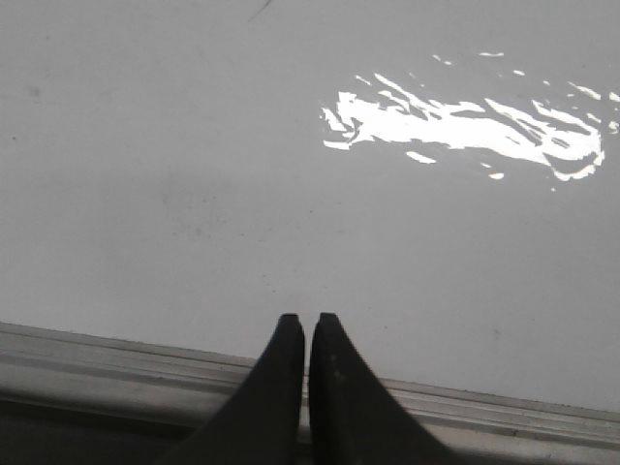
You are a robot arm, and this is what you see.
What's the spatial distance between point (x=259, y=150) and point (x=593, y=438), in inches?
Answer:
Roughly 6 inches
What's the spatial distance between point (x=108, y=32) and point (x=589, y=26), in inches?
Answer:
Roughly 7 inches
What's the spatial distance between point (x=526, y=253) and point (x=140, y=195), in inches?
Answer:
Roughly 5 inches
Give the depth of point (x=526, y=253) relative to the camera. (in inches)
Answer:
Roughly 7 inches
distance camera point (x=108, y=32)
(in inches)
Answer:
Roughly 7 inches
